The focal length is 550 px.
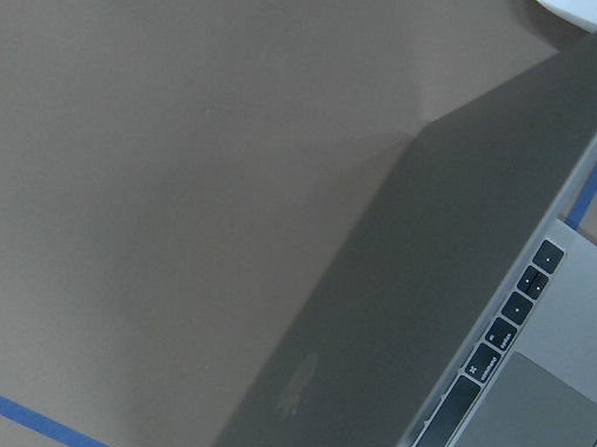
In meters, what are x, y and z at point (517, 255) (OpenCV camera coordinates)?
(0.052, 0.008, 0.132)

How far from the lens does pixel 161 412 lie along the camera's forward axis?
32.9cm

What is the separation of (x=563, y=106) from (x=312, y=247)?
0.645 feet

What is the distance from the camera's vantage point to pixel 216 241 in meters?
0.33

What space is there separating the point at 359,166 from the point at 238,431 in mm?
172

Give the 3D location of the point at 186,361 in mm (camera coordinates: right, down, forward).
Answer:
(-68, 84, 330)

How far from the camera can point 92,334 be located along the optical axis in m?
0.32

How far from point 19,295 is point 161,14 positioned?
18.4cm

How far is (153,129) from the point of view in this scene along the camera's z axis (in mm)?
320

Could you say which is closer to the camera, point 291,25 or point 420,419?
point 420,419

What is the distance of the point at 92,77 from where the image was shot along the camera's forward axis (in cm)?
31.2

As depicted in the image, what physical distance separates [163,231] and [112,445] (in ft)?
0.43

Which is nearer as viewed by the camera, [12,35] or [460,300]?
[460,300]

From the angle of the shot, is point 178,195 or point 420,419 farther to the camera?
point 178,195

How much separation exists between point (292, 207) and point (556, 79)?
182mm

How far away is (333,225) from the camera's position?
1.114ft

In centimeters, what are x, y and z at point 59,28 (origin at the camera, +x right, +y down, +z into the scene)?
(-13.7, -11.2, 30.8)

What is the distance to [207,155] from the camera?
1.068 feet

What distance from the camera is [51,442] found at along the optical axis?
12.55 inches

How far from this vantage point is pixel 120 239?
1.050 feet

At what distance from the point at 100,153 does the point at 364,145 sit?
0.16 m
